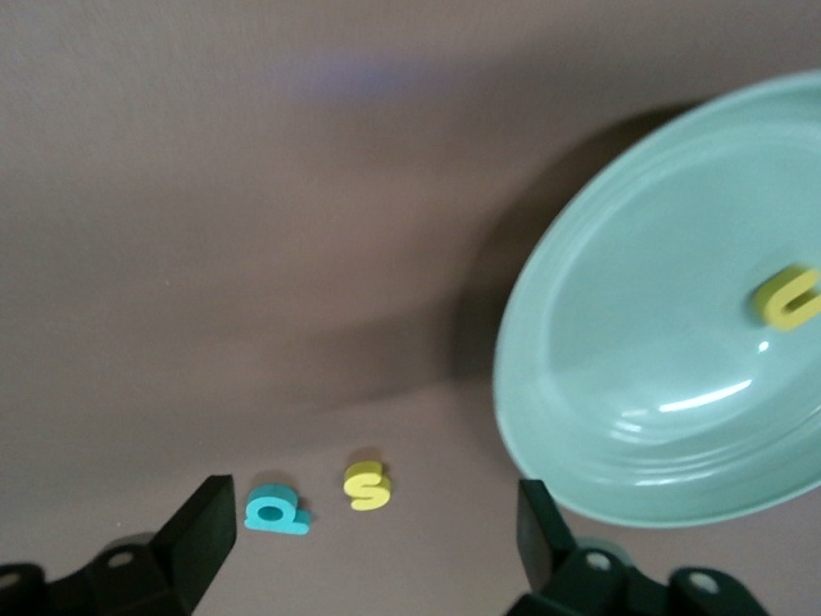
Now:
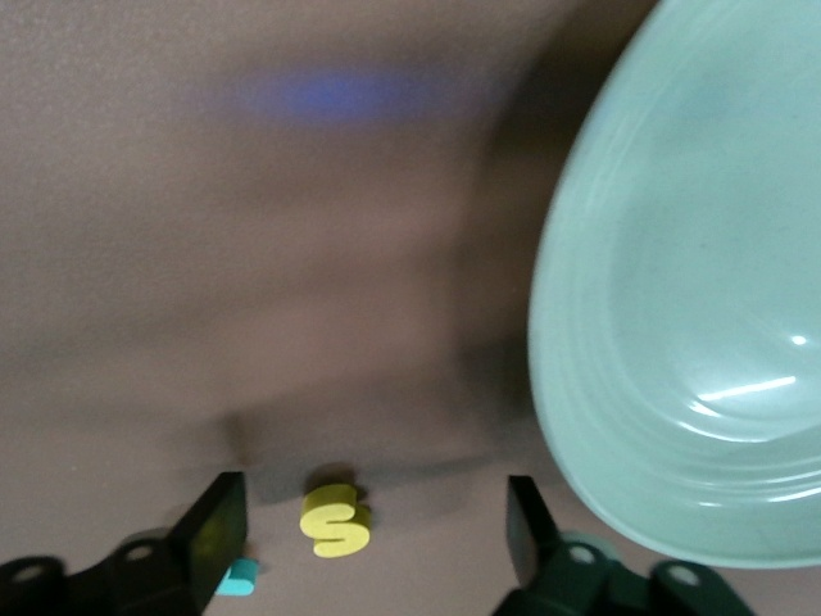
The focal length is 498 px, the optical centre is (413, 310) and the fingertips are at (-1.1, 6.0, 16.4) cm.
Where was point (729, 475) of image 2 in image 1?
[632, 465]
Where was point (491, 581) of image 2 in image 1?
[473, 536]
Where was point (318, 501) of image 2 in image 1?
[356, 472]
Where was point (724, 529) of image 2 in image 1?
[626, 501]
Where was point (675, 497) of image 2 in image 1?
[593, 478]
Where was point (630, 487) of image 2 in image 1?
[561, 470]
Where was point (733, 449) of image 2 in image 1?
[637, 449]
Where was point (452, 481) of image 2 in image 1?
[447, 461]
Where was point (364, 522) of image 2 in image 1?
[387, 487]
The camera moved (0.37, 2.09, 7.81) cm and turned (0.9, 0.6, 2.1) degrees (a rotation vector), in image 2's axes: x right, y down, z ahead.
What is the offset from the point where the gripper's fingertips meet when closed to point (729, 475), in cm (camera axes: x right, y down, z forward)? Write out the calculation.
Match in image 1: (632, 465)
Lens distortion: small
Corrected for the turn = (632, 465) rotated by (-0.9, -0.6, -2.1) degrees = (633, 465)
Shift in x = 633 - 729 = -96 px
Pixels from centre = 633 - 413 = 220 px
Depth = (focal length * move right - pixels from centre * move ahead) / shift = (498 * 0.37 - 220 * 7.81) / (-96) = (184.26 - 1718.2) / (-96) = -1533.94 / (-96) = 16.0 cm
Right of the camera ≈ 10.3 cm
Down from the camera ≈ 5.4 cm
From the fingertips = (right, down, depth) - fingertips = (10.3, 5.4, 16.0) - (-1.1, 6.0, 16.4) = (11.4, -0.6, -0.4) cm
Would the fingertips close on that exact spot? no
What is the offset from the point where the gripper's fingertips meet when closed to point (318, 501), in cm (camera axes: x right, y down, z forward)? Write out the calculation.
Match in image 1: (356, 472)
Lens distortion: small
Corrected for the turn = (356, 472) rotated by (-0.9, -0.6, -2.1) degrees = (357, 483)
Shift in x = 357 - 318 = 39 px
Pixels from centre = 357 - 413 = -56 px
Depth = (focal length * move right - pixels from centre * move ahead) / shift = (498 * 0.37 - (-56) * 7.81) / 39 = (184.26 - (-437.36)) / 39 = 621.62 / 39 = 15.9 cm
Right of the camera = (x - centre x) * depth / focal length = (318 - 413) * 15.9 / 498 = -3.0 cm
Down from the camera = (y - centre y) * depth / focal length = (501 - 310) * 15.9 / 498 = 6.1 cm
From the fingertips = (right, down, depth) - fingertips = (-3.0, 6.1, 15.9) - (-1.1, 6.0, 16.4) = (-1.9, 0.1, -0.5) cm
Would the fingertips close on that exact spot? yes
